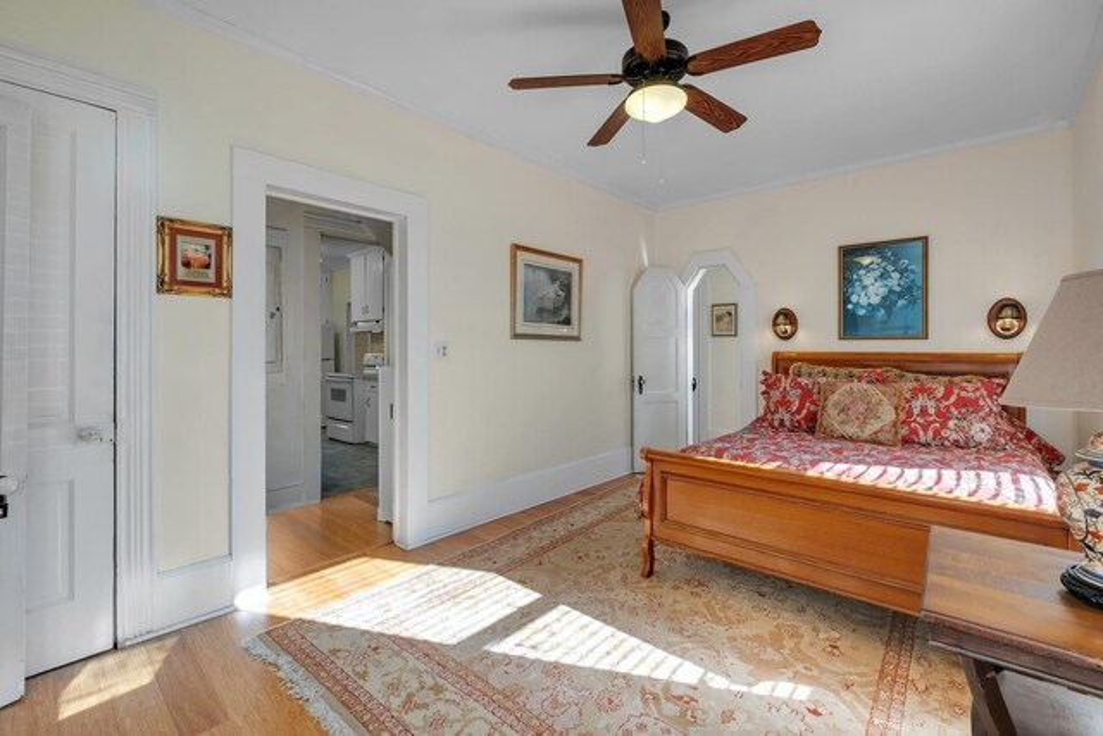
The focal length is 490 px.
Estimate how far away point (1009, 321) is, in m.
3.46
